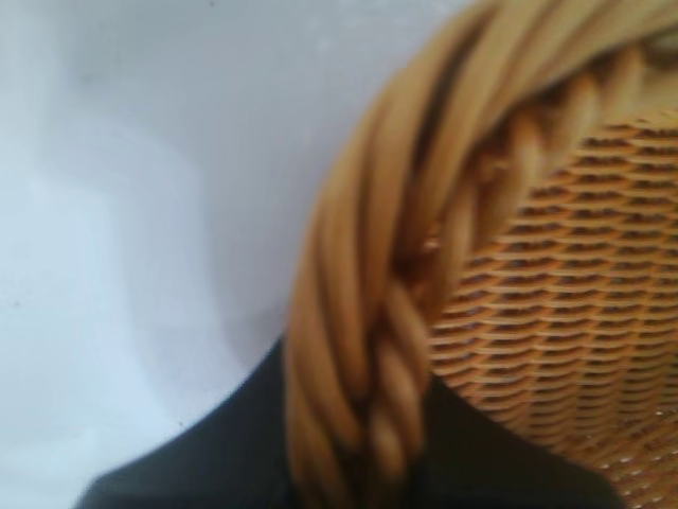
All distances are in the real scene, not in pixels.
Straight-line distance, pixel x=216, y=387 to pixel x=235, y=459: 95 mm.
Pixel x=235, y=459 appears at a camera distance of 64 mm.
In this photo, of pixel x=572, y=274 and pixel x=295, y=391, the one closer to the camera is pixel x=295, y=391.
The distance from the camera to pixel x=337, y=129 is 136 mm.
